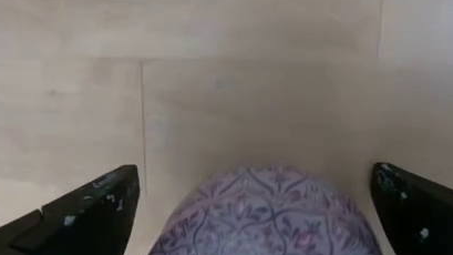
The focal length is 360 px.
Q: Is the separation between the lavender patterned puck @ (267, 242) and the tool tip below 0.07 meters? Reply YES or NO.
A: YES
